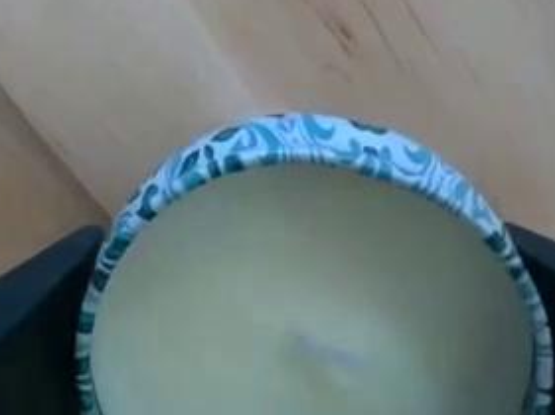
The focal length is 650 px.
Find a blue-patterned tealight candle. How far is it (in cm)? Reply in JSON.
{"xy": [317, 334], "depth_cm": 8.6}
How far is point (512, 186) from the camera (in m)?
0.108
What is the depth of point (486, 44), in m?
0.105
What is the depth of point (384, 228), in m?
0.082
